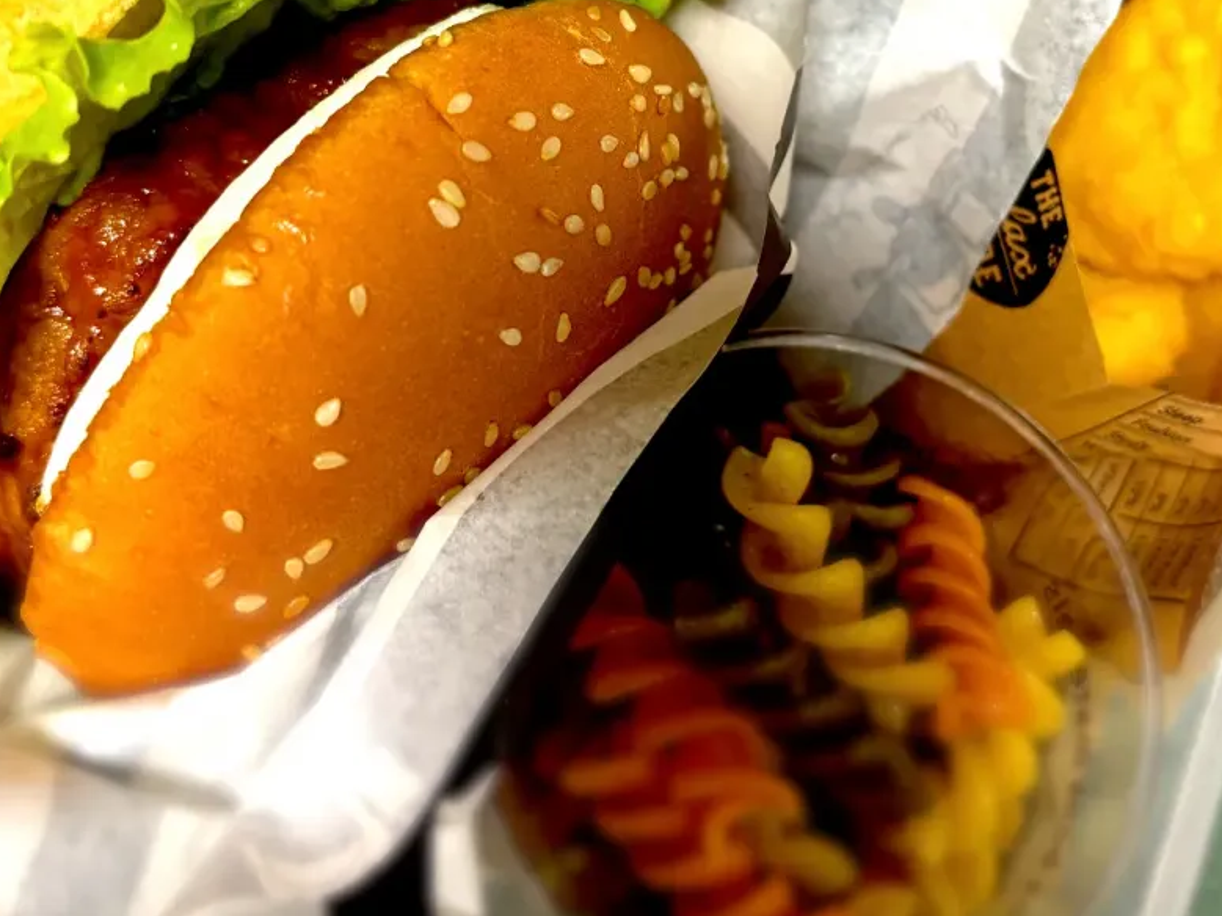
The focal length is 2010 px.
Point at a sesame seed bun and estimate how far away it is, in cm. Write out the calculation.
Location: (372, 331)
Edge pixels: (47, 651), (675, 36)
Size in pixels = √((675 - 47)² + (651 - 36)²) = 879 px
Physical size ≈ 8.9 cm
Depth = focal length × physical size / size in pixels = 2010 × 8.9 / 879 = 20.4 cm
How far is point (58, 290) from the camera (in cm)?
20.7
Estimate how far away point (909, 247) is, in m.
0.255
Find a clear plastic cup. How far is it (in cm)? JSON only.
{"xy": [1067, 778], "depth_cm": 22.1}
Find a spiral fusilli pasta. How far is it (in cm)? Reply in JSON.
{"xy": [703, 806], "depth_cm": 20.5}
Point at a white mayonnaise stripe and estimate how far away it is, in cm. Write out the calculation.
Location: (214, 236)
Edge pixels: (41, 501), (483, 2)
Size in pixels = √((483 - 41)² + (501 - 2)²) = 667 px
Physical size ≈ 6.6 cm
Depth = focal length × physical size / size in pixels = 2010 × 6.6 / 667 = 19.9 cm
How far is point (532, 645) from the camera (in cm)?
20.0
